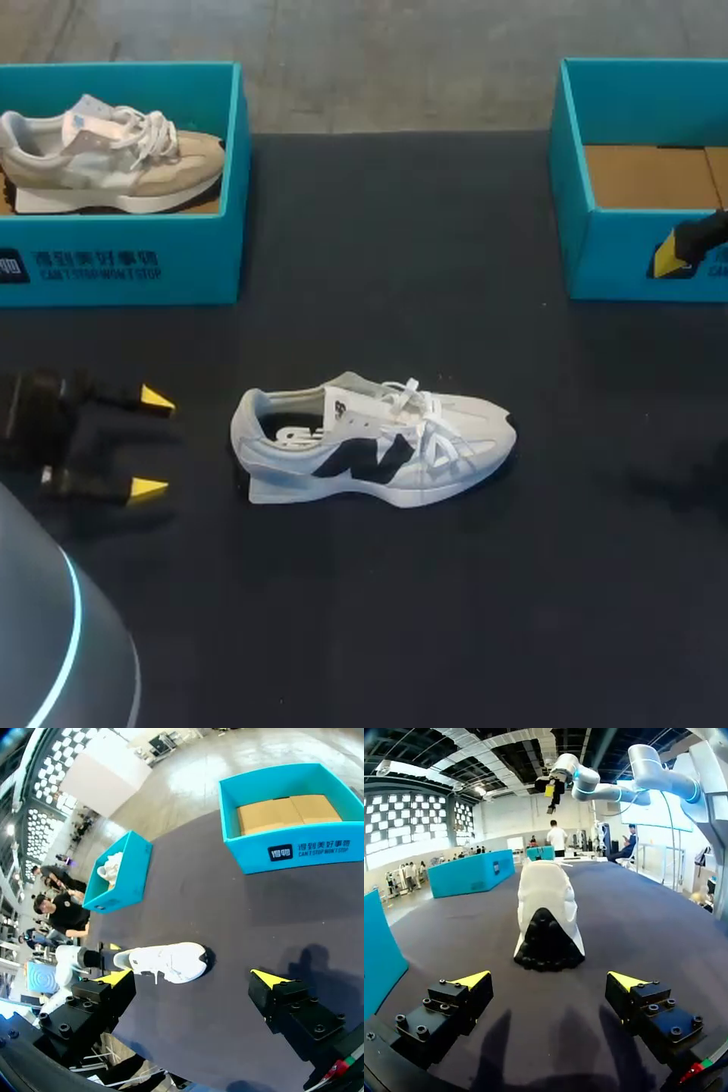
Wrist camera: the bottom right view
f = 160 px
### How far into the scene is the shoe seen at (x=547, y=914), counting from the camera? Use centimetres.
15.7 cm

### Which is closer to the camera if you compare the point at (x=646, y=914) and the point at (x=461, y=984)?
the point at (x=461, y=984)

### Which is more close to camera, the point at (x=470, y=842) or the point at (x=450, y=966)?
the point at (x=450, y=966)

